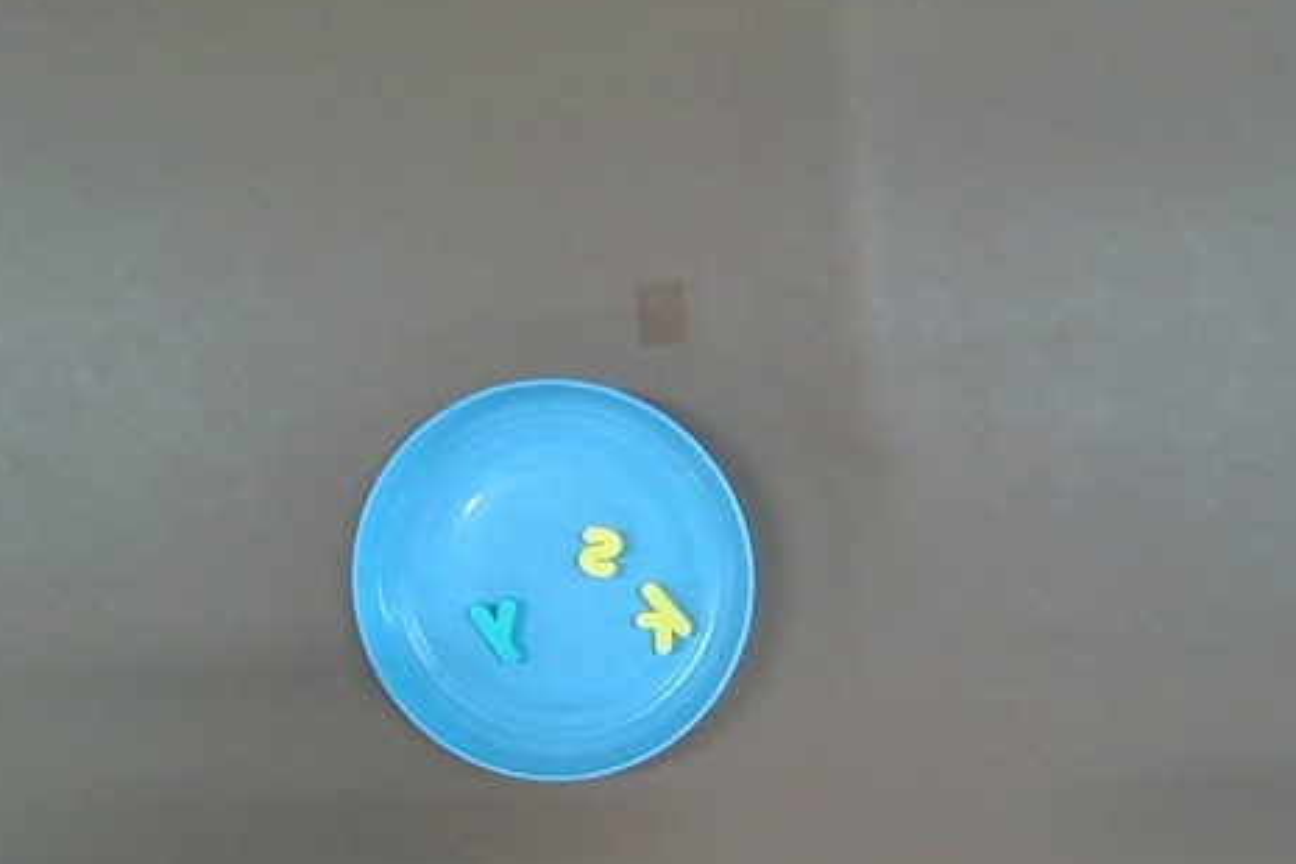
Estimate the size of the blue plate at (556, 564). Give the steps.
Real size ≈ 19.8 cm
Edge pixels: (553, 380), (553, 778)
Apparent size = 778 − 380 = 398 px
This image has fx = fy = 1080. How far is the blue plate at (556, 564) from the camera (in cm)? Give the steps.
Depth = focal length × real size / apparent size = 1080 × 19.8 / 398 = 53.7 cm
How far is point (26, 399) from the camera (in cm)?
55.1
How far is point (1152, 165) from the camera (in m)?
0.526
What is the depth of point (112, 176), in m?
0.539
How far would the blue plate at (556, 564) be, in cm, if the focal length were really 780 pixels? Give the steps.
Depth = focal length × real size / apparent size = 780 × 19.8 / 398 = 38.8 cm
